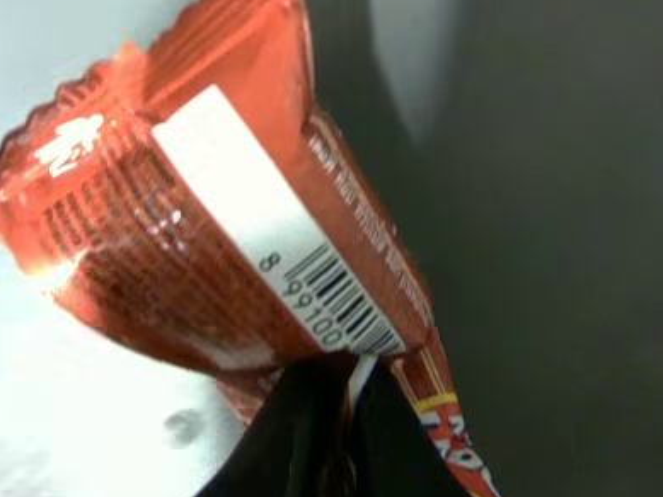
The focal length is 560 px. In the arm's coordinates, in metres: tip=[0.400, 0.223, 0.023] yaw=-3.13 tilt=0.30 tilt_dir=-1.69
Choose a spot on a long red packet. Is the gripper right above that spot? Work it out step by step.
Long red packet: pixel (172, 196)
Where the gripper would land: (323, 383)
Offset right in the image ≈ -0.021 m
Offset up in the image ≈ 0.036 m
Image right, in the arm's axes = (cos(yaw), sin(yaw)) = (cos(-3.13), sin(-3.13)) = (-1.000, -0.012)
Image up, in the arm's axes = (-sin(yaw), cos(yaw)) = (0.012, -1.000)
Move = offset right * image right + offset up * image up = -0.021 * (-1.000, -0.012) + 0.036 * (0.012, -1.000) = (0.021, -0.036) m
Target = tip + move = (0.400, 0.223) + (0.021, -0.036) = (0.421, 0.187) m
Distance to move = sqrt(0.021^2 + (-0.036)^2) = 0.042 m
Lined up (within 0.02 m)? 0.042 >= 0.02, so no
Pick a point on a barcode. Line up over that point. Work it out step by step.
Barcode: pixel (334, 307)
Where the gripper would land: (323, 383)
Offset right in the image ≈ 0.001 m
Offset up in the image ≈ 0.020 m
Image right, in the arm's axes = (cos(yaw), sin(yaw)) = (cos(-3.13), sin(-3.13)) = (-1.000, -0.012)
Image up, in the arm's axes = (-sin(yaw), cos(yaw)) = (0.012, -1.000)
Move = offset right * image right + offset up * image up = 0.001 * (-1.000, -0.012) + 0.020 * (0.012, -1.000) = (-0.001, -0.020) m
Target = tip + move = (0.400, 0.223) + (-0.001, -0.020) = (0.399, 0.203) m
Distance to move = sqrt((-0.001)^2 + (-0.020)^2) = 0.02002 m
Already lined up (within 0.02 m)? 0.02002 >= 0.02, so no
